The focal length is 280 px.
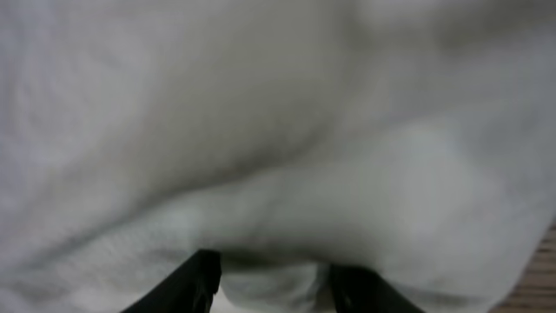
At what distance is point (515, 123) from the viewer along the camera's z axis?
0.263 ft

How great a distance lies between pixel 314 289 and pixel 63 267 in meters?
0.099

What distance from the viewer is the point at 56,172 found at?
0.097 meters

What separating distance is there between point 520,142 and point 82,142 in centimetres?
13.7

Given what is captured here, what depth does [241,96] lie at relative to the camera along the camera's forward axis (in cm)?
8.4

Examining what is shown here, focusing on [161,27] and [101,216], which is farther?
[101,216]

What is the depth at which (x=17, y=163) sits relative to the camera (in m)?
0.097

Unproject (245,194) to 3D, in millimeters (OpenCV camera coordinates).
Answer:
(-10, 13, 95)

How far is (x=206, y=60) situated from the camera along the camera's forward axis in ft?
0.266

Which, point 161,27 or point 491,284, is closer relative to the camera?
point 161,27

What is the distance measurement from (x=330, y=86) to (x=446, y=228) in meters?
0.062

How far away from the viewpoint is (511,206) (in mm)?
90

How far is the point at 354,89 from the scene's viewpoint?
0.081 m

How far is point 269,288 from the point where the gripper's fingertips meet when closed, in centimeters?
1.9

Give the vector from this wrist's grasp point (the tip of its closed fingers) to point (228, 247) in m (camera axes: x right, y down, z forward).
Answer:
(-0.017, -0.002, 0.007)

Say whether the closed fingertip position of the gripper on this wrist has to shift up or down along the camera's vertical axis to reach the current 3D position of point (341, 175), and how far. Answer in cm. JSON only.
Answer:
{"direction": "up", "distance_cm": 2.9}

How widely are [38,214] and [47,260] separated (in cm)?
2.1

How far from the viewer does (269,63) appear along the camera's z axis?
0.080 meters

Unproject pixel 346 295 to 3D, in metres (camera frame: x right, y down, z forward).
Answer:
(0.020, 0.040, 0.081)

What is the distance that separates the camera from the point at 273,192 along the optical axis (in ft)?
0.307

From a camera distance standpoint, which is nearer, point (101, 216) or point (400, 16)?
point (400, 16)

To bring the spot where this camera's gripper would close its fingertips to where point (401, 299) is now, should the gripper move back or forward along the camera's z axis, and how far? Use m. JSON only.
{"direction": "back", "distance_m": 0.035}

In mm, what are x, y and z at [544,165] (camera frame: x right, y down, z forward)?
(81, 3, 84)

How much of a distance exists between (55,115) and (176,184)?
4.5 centimetres

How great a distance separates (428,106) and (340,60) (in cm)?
2.9
